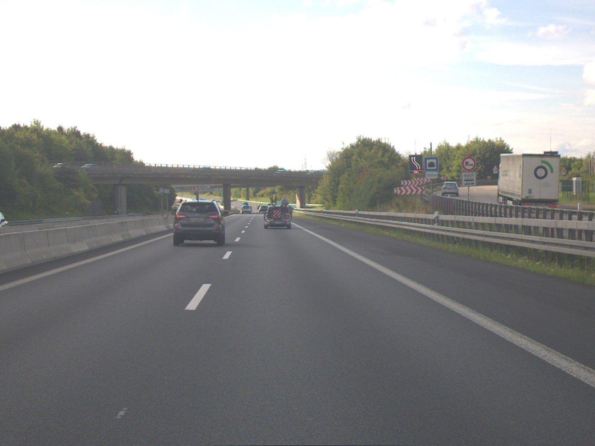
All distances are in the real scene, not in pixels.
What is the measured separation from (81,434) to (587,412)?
3.67 m

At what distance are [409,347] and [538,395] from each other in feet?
11.8

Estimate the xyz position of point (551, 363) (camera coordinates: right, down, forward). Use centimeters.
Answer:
(246, 135, 1234)

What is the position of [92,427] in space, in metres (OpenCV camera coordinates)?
(-1.41, 1.40, 8.79)

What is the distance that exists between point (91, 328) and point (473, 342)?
4.69 metres

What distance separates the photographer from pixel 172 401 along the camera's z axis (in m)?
9.86

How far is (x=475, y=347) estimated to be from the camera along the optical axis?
1365cm

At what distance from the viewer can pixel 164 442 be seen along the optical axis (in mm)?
8158

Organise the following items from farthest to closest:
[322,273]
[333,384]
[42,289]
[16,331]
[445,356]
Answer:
[322,273] > [42,289] > [16,331] > [445,356] > [333,384]

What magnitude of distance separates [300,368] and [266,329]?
3.57m

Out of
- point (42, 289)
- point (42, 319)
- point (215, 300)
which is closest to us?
point (42, 319)

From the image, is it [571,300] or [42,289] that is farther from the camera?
[42,289]

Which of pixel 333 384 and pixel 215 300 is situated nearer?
pixel 333 384

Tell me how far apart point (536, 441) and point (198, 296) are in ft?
43.1

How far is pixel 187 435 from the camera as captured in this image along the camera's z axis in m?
8.42

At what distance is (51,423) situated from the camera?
29.1 feet

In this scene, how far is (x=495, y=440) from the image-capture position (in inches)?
326

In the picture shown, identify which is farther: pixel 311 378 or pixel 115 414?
pixel 311 378

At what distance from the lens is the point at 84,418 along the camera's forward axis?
918 centimetres

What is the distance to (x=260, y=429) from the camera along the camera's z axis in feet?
28.3

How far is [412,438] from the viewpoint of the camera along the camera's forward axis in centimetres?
836

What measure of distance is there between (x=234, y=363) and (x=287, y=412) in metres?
2.75

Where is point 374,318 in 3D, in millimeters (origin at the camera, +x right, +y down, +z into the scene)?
(1044, 1281, 17235)
